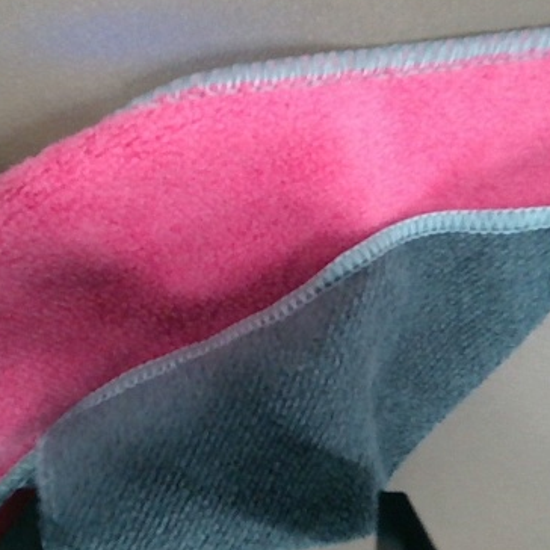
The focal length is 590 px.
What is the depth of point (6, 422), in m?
0.14
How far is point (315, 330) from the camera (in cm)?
14.1
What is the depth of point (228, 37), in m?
0.13
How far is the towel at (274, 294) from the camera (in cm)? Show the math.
True size: about 11.5 cm
Edges: (189, 77), (368, 531)
Apparent size = sqrt((368 - 189)^2 + (531 - 77)^2) = 488 px
Distance from the camera = focal length * true size / apparent size = 590 * 11.5 / 488 = 13.9 cm
